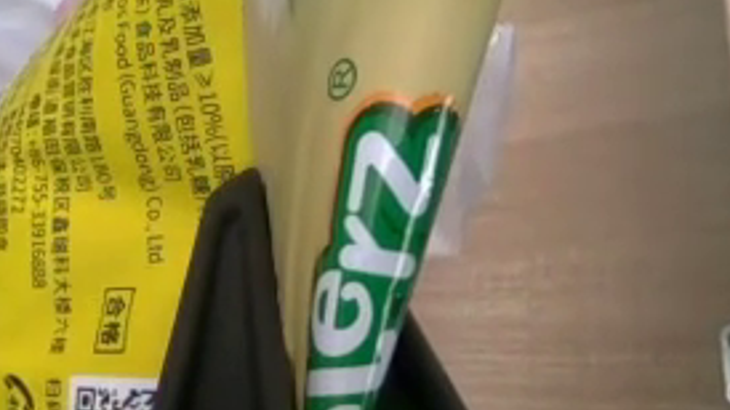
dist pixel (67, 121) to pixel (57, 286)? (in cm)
3.0
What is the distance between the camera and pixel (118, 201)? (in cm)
14.8
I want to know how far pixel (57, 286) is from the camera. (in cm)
15.0
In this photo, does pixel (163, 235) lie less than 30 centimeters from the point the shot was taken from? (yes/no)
Yes.
